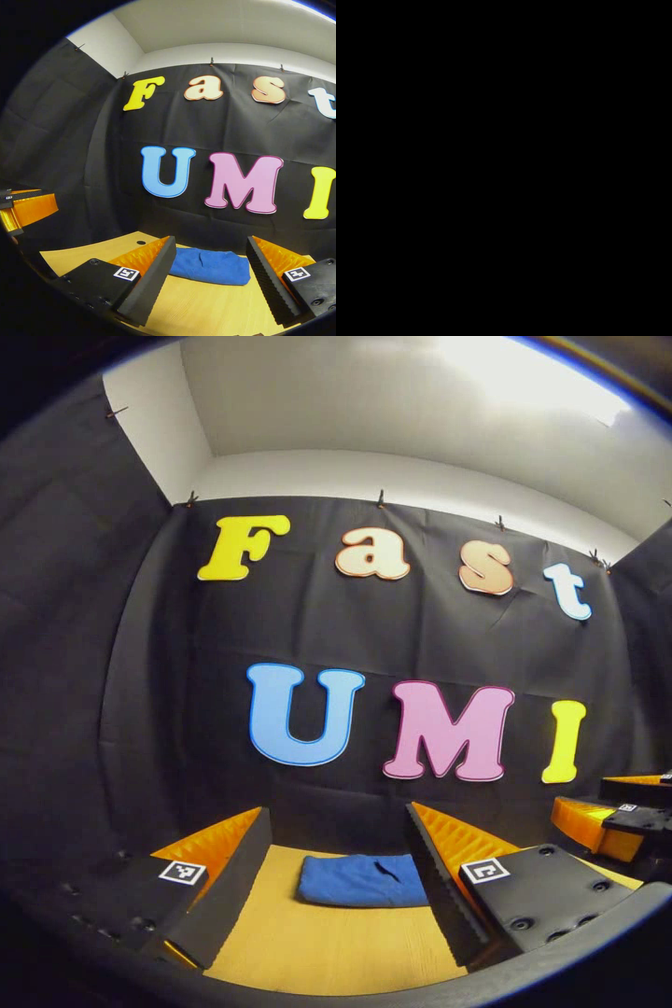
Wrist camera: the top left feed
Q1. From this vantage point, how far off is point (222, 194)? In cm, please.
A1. About 69.1 centimetres.

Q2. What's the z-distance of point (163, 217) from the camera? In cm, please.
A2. 85.5 centimetres or so.

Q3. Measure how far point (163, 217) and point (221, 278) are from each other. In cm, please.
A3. The distance is about 51.7 centimetres.

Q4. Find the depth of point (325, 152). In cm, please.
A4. 44.4 centimetres.

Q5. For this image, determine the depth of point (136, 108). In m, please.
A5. Roughly 1.026 metres.

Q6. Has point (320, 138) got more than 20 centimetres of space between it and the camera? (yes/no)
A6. Yes.

